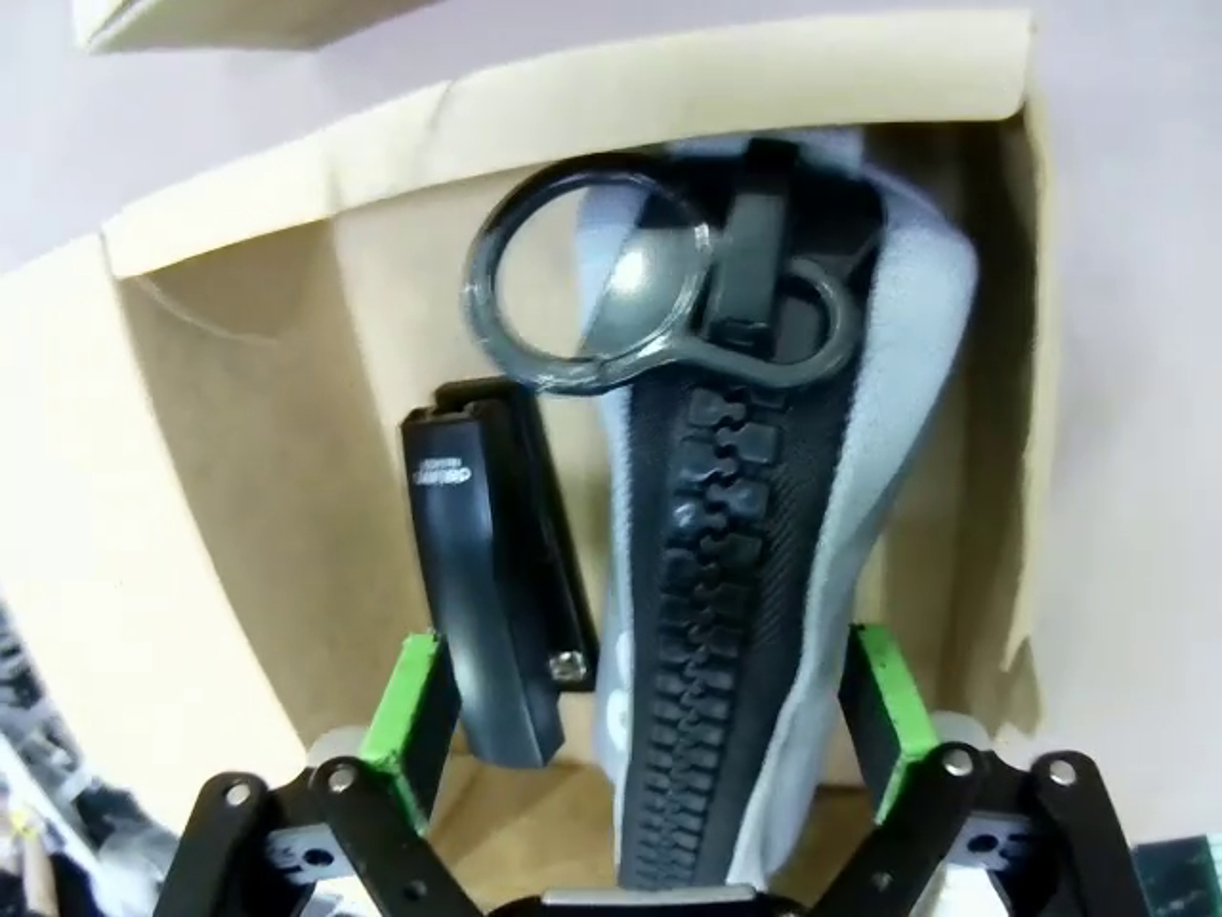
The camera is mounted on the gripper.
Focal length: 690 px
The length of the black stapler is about 12.1 cm.
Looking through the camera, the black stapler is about 18.5 cm away.
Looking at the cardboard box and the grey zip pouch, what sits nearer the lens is the grey zip pouch.
